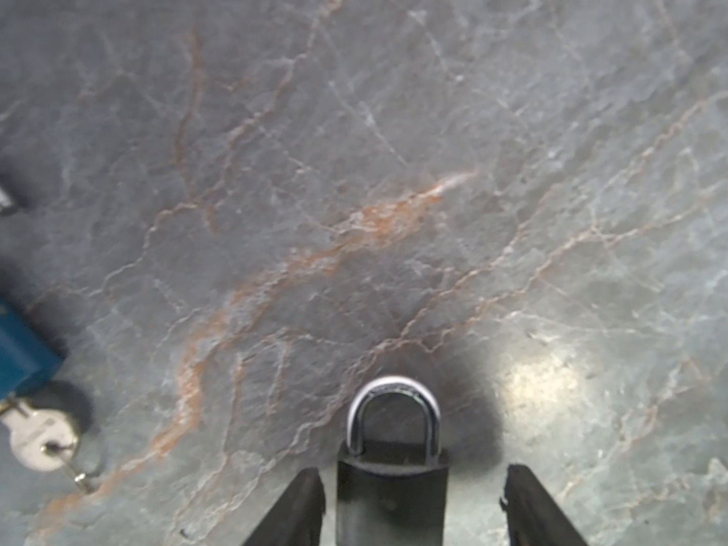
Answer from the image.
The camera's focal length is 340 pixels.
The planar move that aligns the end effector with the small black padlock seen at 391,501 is 0.4 cm to the left and 0.1 cm down.
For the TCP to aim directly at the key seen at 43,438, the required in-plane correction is 10.4 cm to the left and 0.9 cm up.
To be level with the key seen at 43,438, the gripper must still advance 1.1 cm.
